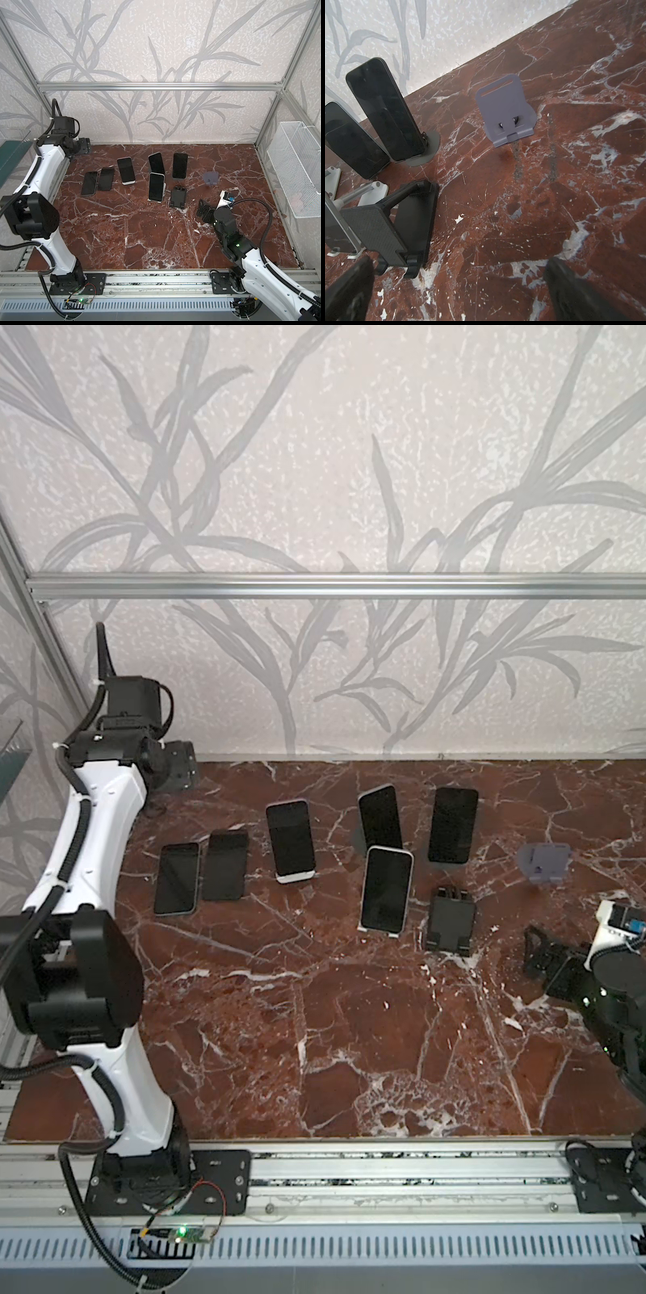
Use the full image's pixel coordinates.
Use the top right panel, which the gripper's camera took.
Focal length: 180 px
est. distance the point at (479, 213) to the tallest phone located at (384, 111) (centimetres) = 20.3
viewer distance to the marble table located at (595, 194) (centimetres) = 21.2
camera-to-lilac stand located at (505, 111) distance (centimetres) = 25.1
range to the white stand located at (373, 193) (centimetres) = 31.5
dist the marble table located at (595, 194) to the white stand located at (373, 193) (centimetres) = 34.4
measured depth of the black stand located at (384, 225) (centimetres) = 17.6
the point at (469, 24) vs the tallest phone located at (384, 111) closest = tallest phone located at (384, 111)
